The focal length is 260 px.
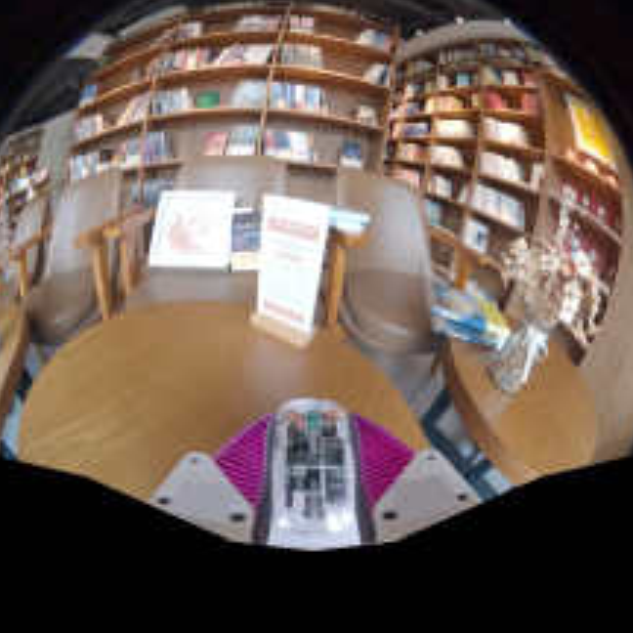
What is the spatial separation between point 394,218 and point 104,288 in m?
1.153

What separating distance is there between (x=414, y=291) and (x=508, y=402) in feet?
2.069

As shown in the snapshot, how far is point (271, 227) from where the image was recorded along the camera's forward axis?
13.91 inches

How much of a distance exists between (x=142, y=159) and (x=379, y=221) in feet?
5.621

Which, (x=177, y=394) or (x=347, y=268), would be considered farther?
(x=347, y=268)

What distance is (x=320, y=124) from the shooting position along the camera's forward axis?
160.8 centimetres

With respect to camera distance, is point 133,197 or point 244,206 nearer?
point 244,206

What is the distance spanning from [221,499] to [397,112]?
4.277 meters

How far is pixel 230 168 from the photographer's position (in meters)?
0.839

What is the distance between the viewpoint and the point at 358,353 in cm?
42.0

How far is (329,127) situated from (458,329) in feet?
6.313

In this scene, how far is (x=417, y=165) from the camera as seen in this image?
9.209 feet

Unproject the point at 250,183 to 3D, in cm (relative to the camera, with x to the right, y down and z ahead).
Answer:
(-25.0, -50.9, 86.2)

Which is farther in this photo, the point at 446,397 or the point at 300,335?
the point at 446,397

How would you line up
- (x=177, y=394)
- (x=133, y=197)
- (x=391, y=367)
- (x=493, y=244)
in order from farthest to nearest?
(x=493, y=244), (x=133, y=197), (x=391, y=367), (x=177, y=394)

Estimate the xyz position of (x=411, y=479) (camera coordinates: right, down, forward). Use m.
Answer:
(0.037, 0.063, 0.080)

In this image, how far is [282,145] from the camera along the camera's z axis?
1470mm

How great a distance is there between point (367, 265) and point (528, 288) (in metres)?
0.790

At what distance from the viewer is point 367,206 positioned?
3.173 feet

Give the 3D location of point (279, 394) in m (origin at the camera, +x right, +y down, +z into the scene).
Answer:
(-0.048, 0.102, 0.325)

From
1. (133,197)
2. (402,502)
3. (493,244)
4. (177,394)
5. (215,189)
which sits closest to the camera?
(402,502)

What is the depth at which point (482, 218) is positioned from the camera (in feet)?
6.633

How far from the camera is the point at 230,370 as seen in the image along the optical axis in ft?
1.123
